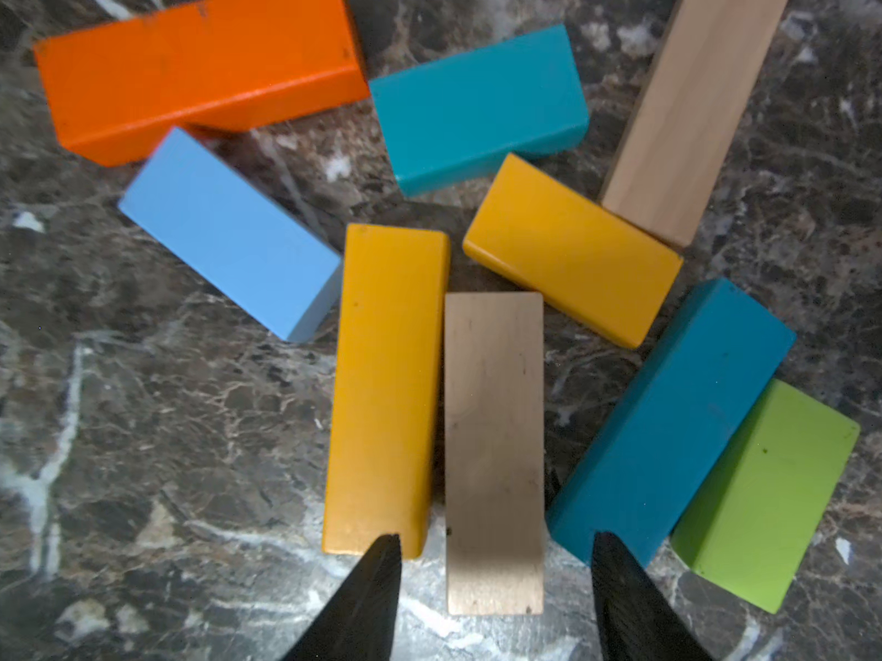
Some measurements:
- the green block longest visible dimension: 6.0 centimetres.
